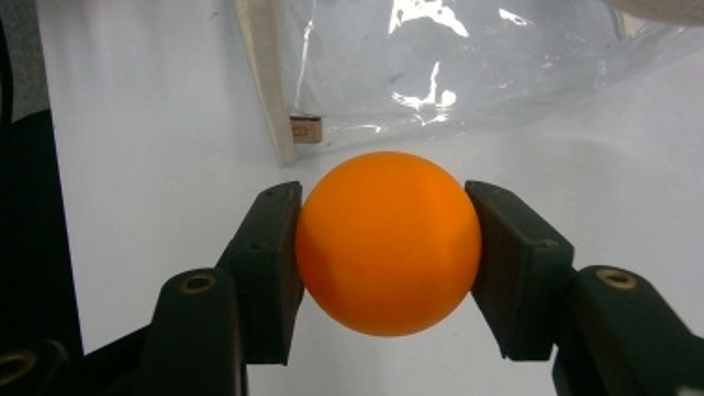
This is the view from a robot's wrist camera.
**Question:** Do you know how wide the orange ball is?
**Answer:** Roughly 43 millimetres

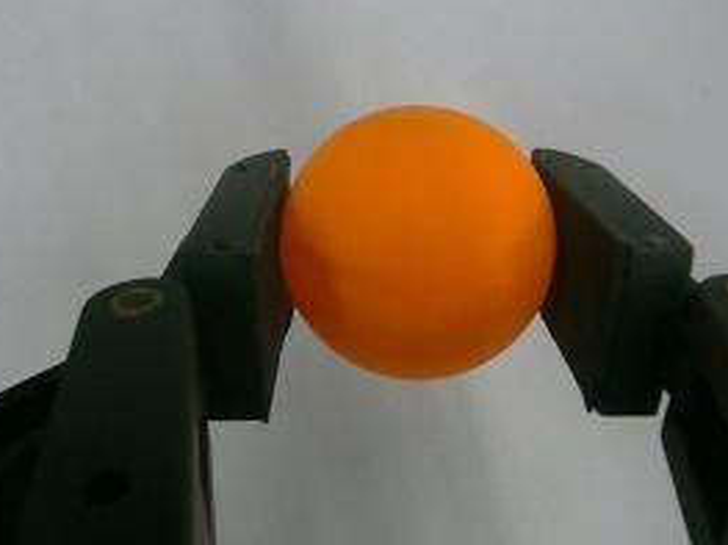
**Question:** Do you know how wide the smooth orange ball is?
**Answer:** Roughly 43 millimetres

